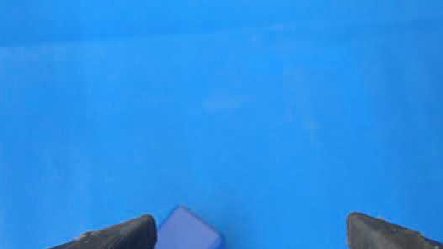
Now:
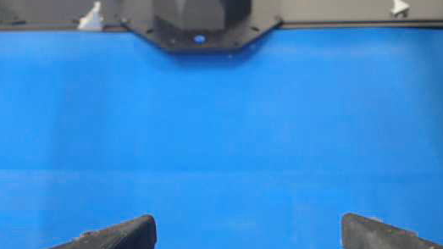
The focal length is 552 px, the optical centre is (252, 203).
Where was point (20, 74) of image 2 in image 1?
out of view
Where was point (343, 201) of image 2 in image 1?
[344, 66]
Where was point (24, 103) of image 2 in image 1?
out of view
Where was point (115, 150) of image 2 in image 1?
[53, 17]
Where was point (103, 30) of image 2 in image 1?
out of view
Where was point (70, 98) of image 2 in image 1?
out of view
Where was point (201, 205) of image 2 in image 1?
[169, 85]
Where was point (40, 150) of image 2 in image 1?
out of view
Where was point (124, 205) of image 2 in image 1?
[75, 92]
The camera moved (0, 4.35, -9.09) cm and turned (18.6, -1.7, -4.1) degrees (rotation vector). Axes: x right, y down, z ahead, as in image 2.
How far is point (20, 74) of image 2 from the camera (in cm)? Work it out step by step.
Match in image 1: out of view, so can't triangulate
Depth ≈ 62.6 cm
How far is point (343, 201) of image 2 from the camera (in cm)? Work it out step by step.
Match in image 1: (344, 66)
Lens distortion: small
Without the rotation = (344, 66) rotated by (-18.6, 1.7, 4.1) degrees = (362, 255)
Shift in y = 255 - 201 = 54 px
Pixels from centre = 255 - 203 = 52 px
Depth = (focal length · move down - pixels from centre · move ahead) / shift = (552 · 4.35 - 52 · (-9.09)) / 54 = (2401.2 - (-472.68)) / 54 = 2873.88 / 54 = 53.2 cm
